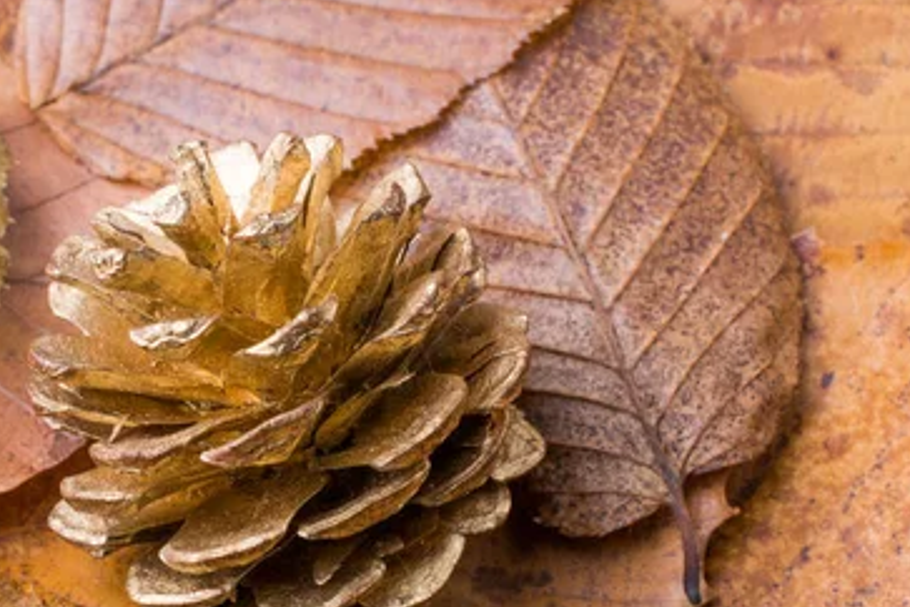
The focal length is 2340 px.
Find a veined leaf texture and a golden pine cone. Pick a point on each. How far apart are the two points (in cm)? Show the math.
Veined leaf texture: pixel (625, 262), depth ≈ 20.7 cm
Golden pine cone: pixel (279, 397), depth ≈ 19.1 cm
Offset in the image plane ≈ 3.3 cm
Depth offset = 20.7 − 19.1 = 1.6 cm
Total distance = √(offset in the image plane² + depth offset²) = √(3.3² + 1.6²) = 3.7 cm
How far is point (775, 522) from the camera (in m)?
0.203
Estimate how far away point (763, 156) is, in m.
0.220
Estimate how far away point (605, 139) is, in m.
0.212
